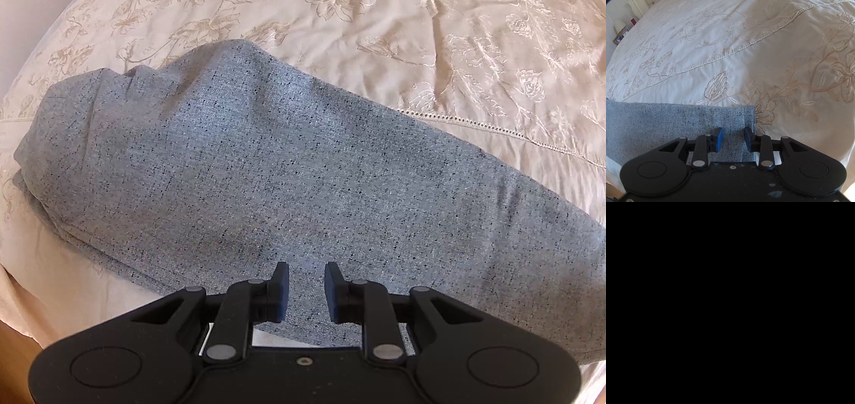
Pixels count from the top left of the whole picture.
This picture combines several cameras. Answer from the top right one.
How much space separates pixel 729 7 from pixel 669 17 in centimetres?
40.4

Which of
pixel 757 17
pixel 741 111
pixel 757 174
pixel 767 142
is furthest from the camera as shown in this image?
pixel 757 17

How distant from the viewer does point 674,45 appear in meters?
0.292

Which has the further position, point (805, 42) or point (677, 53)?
point (677, 53)

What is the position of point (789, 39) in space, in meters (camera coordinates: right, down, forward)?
(0.106, -0.124, 0.175)

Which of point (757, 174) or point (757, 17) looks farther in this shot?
point (757, 17)

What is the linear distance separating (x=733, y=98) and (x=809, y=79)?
0.398ft

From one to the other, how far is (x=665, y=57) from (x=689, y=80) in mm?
156

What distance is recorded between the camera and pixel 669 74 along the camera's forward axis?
24.1cm

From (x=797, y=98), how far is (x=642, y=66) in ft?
1.444

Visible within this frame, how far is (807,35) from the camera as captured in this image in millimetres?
144

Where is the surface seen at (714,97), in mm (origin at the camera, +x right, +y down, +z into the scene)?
(-32, -12, 193)

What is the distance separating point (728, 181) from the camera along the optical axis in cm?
4.6

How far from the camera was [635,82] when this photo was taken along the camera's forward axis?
0.266 meters

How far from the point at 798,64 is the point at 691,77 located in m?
0.199

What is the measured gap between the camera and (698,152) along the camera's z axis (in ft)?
0.226

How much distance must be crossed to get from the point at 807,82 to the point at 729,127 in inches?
4.95

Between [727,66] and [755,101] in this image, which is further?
[727,66]

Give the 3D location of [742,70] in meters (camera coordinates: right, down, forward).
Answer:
(0.017, -0.061, 0.202)

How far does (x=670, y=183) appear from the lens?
38mm

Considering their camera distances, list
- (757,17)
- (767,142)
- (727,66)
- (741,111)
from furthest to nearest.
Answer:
(757,17) → (727,66) → (741,111) → (767,142)

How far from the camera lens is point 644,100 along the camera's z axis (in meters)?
0.225

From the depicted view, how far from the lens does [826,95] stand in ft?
0.373
